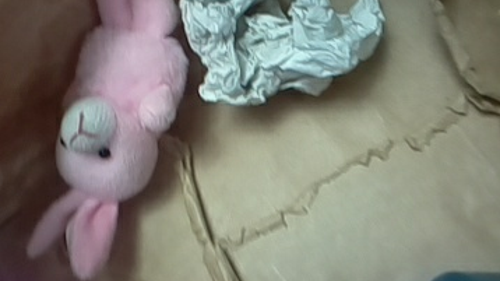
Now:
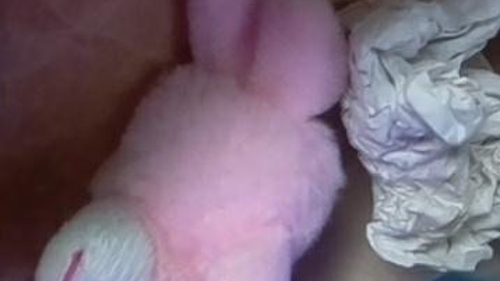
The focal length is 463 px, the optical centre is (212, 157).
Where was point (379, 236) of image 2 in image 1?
[205, 90]
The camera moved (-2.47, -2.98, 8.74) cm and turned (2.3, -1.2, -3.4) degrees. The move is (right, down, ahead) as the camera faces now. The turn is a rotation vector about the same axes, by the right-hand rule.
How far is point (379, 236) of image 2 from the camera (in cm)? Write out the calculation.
In image 1: (205, 90)
Lens distortion: small
With the camera's turn undone = (205, 90) rotated by (-2.3, 1.2, 3.4) degrees = (218, 109)
Parallax in x = 218 − 379 = -161 px
Pixels from centre = 218 − 212 = 6 px
Depth = (focal length × move right − pixels from centre × move ahead) ÷ parallax = (463 × (-2.47) − 6 × 8.74) ÷ (-161) = (-1143.61 − 52.44) ÷ (-161) = -1196.05 ÷ (-161) = 7.4 cm
